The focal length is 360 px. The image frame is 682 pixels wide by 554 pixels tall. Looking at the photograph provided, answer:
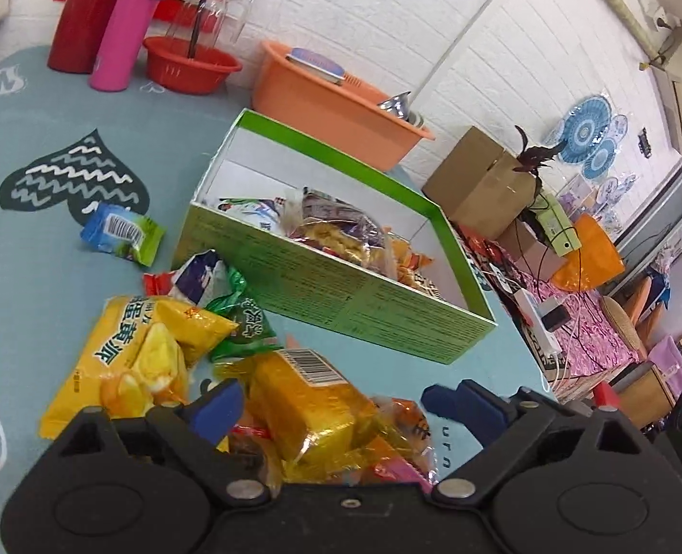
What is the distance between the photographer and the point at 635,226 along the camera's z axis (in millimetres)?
1592

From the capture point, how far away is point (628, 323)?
4.772 feet

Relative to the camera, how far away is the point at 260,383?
178mm

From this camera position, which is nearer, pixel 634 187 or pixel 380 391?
pixel 380 391

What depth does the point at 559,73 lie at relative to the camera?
773 mm

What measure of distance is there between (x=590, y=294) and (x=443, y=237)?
1.637 meters

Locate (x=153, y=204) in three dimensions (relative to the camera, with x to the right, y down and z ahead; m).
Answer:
(-0.162, -0.065, 0.275)

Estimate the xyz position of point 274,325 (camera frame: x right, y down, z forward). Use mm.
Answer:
(-49, 35, 257)

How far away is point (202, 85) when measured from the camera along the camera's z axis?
47.1 cm

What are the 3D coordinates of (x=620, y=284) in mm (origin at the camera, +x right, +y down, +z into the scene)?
(2175, 19, 2175)

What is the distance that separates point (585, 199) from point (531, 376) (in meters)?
1.271

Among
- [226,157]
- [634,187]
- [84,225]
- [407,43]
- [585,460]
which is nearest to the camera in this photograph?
[585,460]

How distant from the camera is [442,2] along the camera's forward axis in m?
0.581

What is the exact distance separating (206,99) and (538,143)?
0.978m

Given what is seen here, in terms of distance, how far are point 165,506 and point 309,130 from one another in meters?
0.526

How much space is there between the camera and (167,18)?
0.451 meters

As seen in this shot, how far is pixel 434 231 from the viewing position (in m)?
0.438

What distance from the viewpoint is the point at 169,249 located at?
25.1 centimetres

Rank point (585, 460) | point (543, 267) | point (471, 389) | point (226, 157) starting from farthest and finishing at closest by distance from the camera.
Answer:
point (543, 267) > point (226, 157) > point (471, 389) > point (585, 460)

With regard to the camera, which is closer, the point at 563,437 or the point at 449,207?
the point at 563,437

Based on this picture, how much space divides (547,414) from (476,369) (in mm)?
301

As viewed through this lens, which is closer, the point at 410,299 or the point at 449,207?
the point at 410,299

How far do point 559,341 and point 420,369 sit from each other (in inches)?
27.63
